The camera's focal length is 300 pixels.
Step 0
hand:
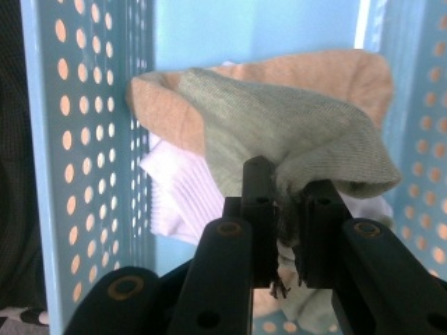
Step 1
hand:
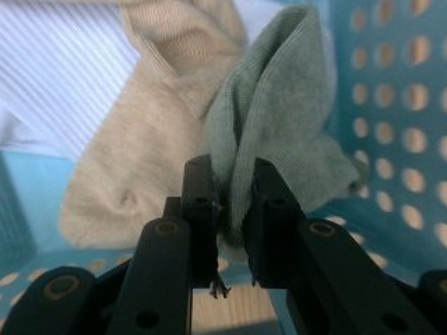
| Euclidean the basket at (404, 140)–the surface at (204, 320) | 15.0 centimeters. |
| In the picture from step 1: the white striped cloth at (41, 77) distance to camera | 12.1 centimeters. |
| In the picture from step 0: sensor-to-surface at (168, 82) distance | 17.3 centimeters. |
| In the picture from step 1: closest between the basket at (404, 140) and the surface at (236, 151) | The surface at (236, 151). |
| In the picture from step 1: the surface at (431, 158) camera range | 11.1 centimeters. |
